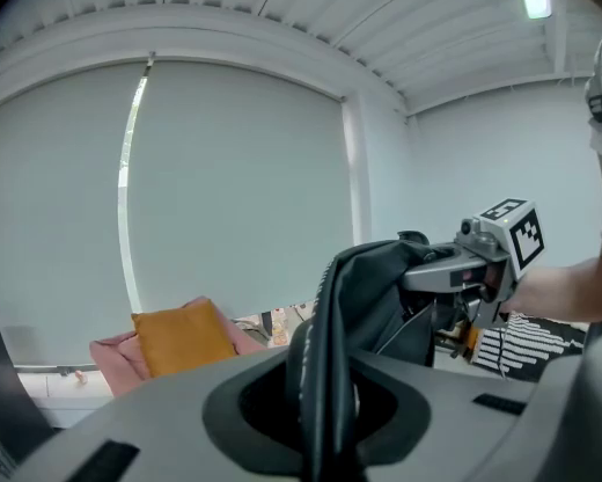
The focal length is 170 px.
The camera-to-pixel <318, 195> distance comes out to 1.3m.
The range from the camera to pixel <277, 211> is 1.2m.
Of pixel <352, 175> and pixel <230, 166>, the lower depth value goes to pixel <230, 166>.
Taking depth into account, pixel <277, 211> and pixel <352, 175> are 0.8m apart.
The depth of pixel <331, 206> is 1.4m.
